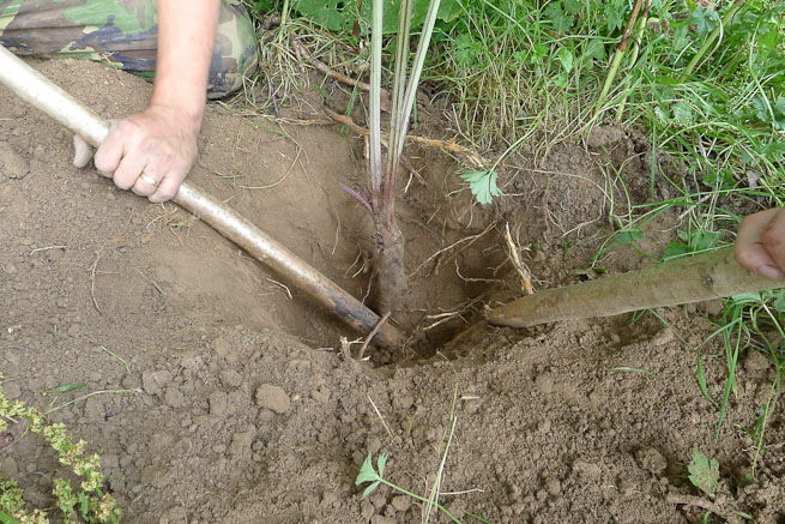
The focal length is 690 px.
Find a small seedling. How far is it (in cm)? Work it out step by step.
Position in the image: (704, 473)
Endpoints: (694, 449), (713, 497)
Size in the image = √((713 − 694)² + (497 − 449)²) = 52 px
Real size ≈ 4.2 cm
Distance from the camera = focal length × real size / size in the image = 690 × 4.2 / 52 = 55.7 cm
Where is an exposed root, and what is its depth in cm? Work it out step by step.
Position in the image: (340, 76)
Endpoints: (291, 43), (390, 104)
Size in the image = √((390 − 291)² + (104 − 43)²) = 116 px
Real size ≈ 14.7 cm
Distance from the camera = focal length × real size / size in the image = 690 × 14.7 / 116 = 87.4 cm
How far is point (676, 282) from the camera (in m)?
0.52
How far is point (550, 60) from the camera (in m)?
0.79
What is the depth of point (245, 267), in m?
0.73
